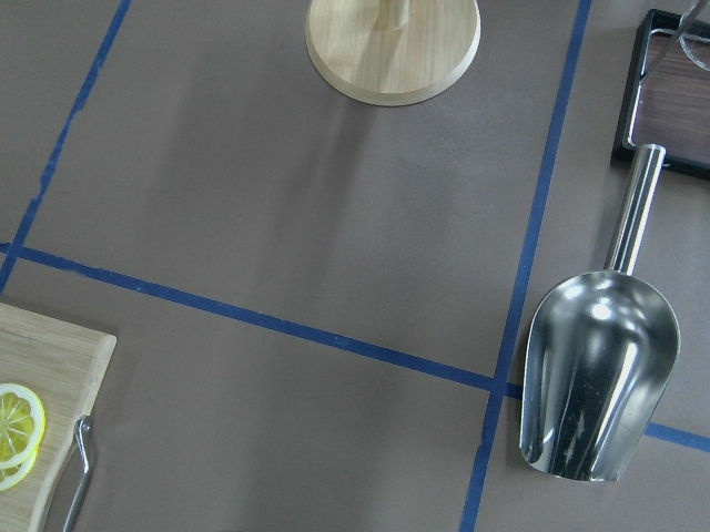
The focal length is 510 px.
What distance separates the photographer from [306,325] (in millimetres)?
395

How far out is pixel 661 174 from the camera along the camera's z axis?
1.346 ft

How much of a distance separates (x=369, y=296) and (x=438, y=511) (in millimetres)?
161

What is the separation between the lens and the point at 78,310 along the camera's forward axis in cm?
40.4

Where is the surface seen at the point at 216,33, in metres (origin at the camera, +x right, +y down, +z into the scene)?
(-0.124, -0.206, 0.457)

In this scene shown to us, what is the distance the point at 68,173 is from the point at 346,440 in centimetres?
31.8

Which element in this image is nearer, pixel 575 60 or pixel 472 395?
pixel 472 395

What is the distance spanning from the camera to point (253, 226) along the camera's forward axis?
0.414m

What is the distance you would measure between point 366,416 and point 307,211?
0.166m

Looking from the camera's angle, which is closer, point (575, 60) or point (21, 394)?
point (21, 394)

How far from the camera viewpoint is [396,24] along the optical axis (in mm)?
433

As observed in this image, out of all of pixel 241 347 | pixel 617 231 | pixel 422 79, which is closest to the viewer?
pixel 617 231

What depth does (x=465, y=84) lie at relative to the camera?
435 millimetres

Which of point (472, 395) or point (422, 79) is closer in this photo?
point (472, 395)

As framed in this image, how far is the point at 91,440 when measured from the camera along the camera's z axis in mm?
382

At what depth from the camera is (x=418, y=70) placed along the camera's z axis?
1.405 feet

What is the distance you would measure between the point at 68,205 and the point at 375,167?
25.7 cm

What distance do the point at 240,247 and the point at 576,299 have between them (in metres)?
0.255

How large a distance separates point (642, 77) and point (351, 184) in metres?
0.256

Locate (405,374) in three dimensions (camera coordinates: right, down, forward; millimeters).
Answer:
(37, 82, 383)

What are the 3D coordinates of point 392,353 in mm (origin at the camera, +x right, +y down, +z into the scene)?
(27, 67, 387)

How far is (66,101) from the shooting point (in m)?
0.447

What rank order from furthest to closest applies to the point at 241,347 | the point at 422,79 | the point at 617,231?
the point at 422,79 > the point at 241,347 > the point at 617,231
